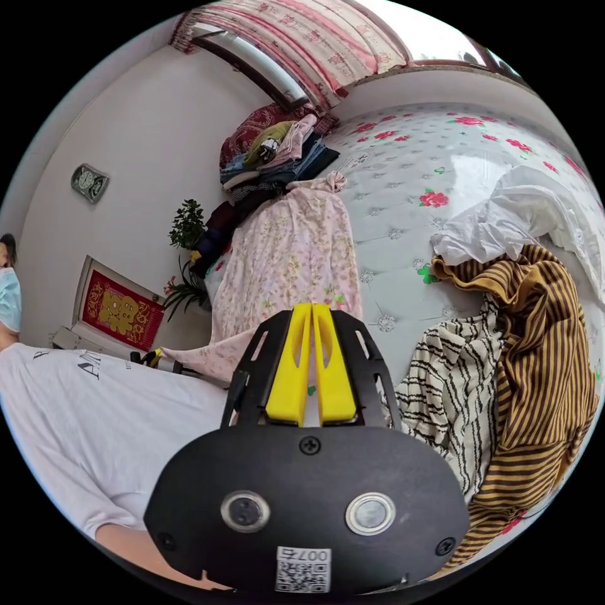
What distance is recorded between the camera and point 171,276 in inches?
79.86

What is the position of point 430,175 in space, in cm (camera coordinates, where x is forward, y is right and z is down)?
(49.5, 52.7, -55.3)

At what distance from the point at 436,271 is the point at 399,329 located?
0.173m

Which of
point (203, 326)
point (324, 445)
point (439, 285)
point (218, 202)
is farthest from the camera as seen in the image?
point (203, 326)

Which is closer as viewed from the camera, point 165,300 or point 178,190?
point 178,190

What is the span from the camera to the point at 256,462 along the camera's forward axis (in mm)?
40

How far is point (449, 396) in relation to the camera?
9.34 inches

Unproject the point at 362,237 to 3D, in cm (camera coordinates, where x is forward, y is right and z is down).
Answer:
(57.5, 20.6, -25.1)

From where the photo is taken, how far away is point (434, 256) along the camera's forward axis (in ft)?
1.225

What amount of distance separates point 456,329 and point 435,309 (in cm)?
7.6

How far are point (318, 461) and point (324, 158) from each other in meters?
1.511

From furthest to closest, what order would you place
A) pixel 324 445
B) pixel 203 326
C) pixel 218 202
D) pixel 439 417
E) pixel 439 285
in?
pixel 203 326
pixel 218 202
pixel 439 285
pixel 439 417
pixel 324 445

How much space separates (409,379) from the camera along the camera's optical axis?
309 millimetres

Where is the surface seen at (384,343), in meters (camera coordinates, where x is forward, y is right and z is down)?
(0.390, 0.193, 0.083)

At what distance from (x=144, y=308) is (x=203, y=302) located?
1.108 metres

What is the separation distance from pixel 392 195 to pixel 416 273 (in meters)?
0.397

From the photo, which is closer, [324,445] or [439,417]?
[324,445]

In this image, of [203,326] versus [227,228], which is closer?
[227,228]

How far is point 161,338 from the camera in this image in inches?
93.44

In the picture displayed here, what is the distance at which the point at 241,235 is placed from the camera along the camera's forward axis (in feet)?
4.454

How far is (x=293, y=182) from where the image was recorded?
40.10 inches

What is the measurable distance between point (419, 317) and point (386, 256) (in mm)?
216

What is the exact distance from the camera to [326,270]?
1.941 ft
